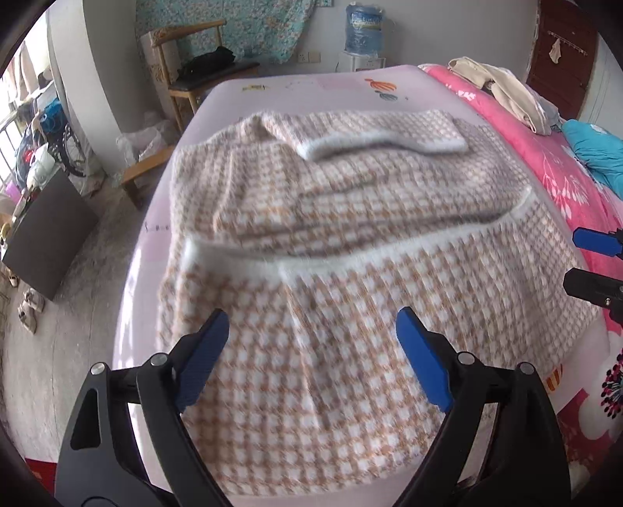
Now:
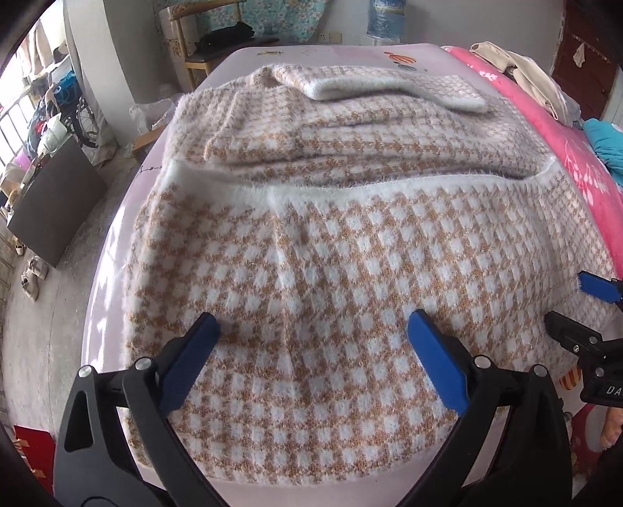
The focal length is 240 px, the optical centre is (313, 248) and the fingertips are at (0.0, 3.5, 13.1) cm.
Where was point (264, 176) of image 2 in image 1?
[272, 247]
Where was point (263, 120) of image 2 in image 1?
[263, 188]
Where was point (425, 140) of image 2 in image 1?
[409, 203]
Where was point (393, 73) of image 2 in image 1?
[378, 120]
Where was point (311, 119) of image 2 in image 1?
[307, 185]
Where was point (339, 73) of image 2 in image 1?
[327, 123]
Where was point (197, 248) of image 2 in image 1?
[224, 318]
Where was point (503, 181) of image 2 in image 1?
[478, 229]
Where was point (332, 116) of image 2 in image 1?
[325, 181]
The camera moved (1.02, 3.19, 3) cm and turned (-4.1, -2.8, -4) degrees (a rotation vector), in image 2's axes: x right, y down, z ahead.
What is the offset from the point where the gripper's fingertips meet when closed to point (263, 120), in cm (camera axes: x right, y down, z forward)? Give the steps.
Same point in image 1: (263, 188)
Lens distortion: too large to triangulate
Depth: about 17.0 cm
Right of the camera: about -4.0 cm
Down from the camera: about -10.2 cm
Offset = (right, down, depth) - fingertips = (-4.0, -10.2, 17.0) - (0.0, 3.5, 13.1) = (-4.0, -13.7, 3.9) cm
Would closing now pinch that exact spot? no
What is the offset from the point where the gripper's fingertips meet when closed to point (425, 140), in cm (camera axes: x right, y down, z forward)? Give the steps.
Same point in image 1: (409, 203)
Lens distortion: too large to triangulate
Depth: about 14.3 cm
Right of the camera: about 7.9 cm
Down from the camera: about -7.6 cm
Offset = (right, down, depth) - fingertips = (7.9, -7.6, 14.3) - (0.0, 3.5, 13.1) = (7.9, -11.1, 1.2) cm
Would closing now pinch that exact spot? no
